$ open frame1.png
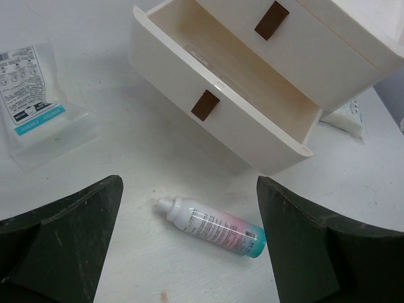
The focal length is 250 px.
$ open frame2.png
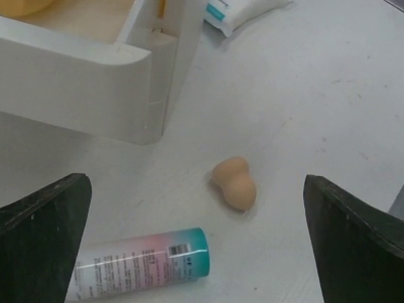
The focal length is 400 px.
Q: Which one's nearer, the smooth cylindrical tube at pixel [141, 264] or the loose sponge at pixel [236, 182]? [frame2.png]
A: smooth cylindrical tube
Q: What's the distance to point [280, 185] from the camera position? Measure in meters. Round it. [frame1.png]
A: 0.12
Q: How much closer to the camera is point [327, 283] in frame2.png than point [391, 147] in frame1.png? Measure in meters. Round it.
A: 0.47
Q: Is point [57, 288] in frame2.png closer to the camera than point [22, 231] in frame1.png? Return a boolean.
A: False
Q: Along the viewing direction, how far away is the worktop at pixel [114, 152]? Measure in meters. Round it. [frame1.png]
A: 0.36
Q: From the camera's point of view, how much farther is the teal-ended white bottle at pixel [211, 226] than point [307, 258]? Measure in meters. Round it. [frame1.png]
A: 0.24
